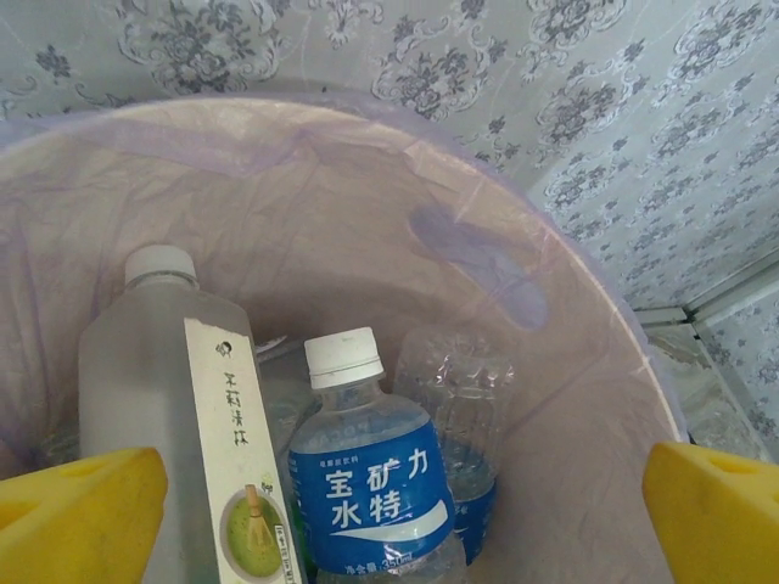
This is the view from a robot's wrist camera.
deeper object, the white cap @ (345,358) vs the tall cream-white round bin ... The tall cream-white round bin.
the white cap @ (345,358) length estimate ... 2.8 cm.
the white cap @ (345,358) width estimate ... 2.0 cm.
